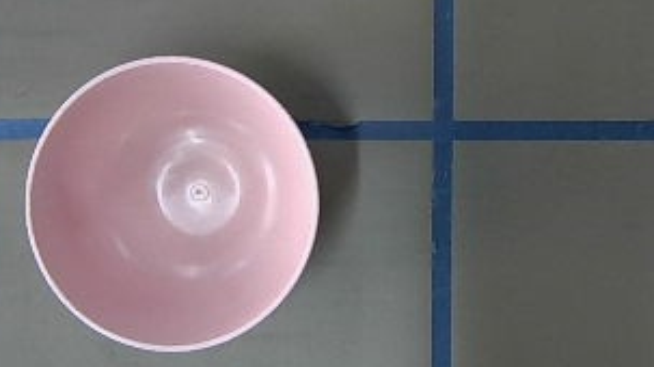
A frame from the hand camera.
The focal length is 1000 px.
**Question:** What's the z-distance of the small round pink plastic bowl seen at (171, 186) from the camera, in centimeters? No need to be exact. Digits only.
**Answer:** 50

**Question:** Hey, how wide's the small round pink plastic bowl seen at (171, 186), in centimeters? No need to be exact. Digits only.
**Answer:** 13

